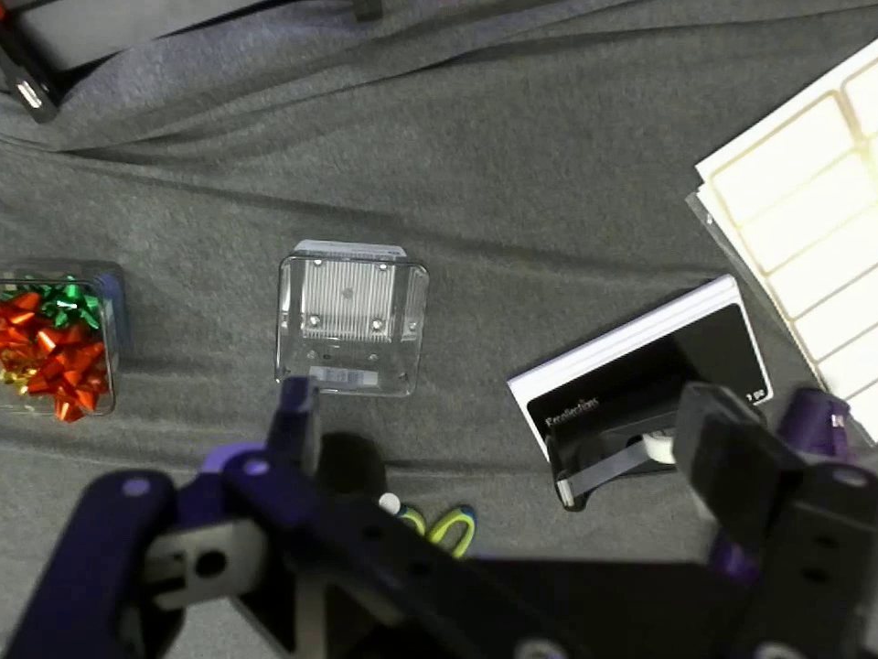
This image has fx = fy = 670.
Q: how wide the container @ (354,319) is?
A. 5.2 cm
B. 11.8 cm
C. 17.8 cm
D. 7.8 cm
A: B
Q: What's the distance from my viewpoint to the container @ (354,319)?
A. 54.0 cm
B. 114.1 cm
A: A
